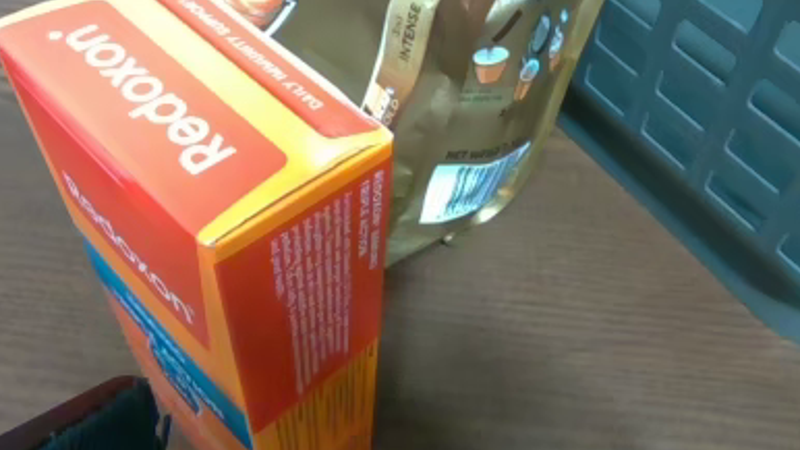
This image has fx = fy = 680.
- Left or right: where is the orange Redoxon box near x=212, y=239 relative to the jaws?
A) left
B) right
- A) left
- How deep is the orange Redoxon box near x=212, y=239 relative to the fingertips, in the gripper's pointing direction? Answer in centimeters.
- 1.2 centimeters
